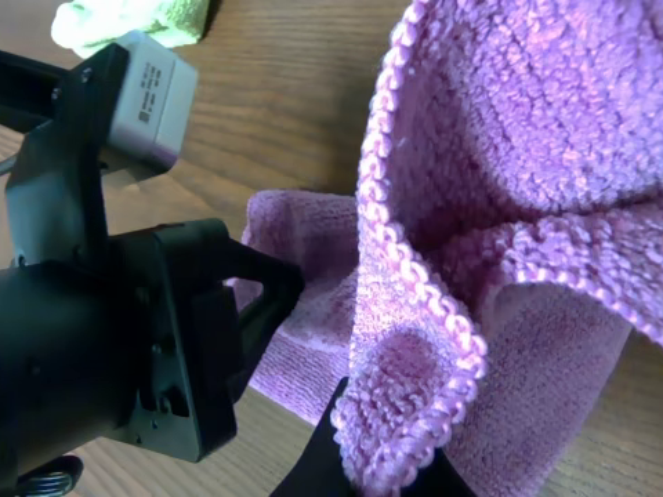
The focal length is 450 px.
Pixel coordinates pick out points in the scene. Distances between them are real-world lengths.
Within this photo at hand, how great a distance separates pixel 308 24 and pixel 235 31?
0.063 m

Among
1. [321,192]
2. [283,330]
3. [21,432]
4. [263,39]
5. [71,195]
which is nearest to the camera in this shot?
[21,432]

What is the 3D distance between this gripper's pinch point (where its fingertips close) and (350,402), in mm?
19

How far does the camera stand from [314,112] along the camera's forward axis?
25.4 cm

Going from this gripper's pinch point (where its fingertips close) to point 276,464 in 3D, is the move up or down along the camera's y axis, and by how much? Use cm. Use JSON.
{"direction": "down", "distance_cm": 6.7}

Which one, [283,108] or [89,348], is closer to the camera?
[89,348]

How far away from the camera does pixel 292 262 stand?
21.7cm

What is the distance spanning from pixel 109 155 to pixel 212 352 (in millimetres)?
68

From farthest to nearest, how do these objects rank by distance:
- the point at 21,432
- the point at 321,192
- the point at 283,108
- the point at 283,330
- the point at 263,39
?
the point at 263,39 → the point at 283,108 → the point at 321,192 → the point at 283,330 → the point at 21,432

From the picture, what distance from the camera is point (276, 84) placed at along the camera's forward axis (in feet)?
0.902

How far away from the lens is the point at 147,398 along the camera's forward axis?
129 mm

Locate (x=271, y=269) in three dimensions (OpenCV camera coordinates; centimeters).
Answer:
(-2.5, 0.9, 19.6)

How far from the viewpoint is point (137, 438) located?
0.446ft

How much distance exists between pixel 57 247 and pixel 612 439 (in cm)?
19.2

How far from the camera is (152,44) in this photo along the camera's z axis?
0.484ft

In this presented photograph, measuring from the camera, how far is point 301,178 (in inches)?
9.72

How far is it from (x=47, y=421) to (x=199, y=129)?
0.734ft

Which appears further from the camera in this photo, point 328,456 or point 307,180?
point 307,180

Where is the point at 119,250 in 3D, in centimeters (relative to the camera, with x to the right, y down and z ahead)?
(-5.8, 0.1, 12.9)

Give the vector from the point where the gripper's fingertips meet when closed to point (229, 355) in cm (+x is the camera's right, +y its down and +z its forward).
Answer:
(-3.6, -0.4, 3.6)

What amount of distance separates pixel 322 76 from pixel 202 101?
9.5cm

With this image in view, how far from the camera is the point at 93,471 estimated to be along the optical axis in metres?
0.274

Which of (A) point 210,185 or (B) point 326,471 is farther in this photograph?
(A) point 210,185

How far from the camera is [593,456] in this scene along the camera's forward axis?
149 mm

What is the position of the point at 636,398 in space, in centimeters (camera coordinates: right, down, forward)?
(10.6, 5.2, 14.7)

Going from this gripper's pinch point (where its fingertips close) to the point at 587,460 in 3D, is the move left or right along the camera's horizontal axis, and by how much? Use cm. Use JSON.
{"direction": "right", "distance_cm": 8.3}

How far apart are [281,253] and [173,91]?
0.092 meters
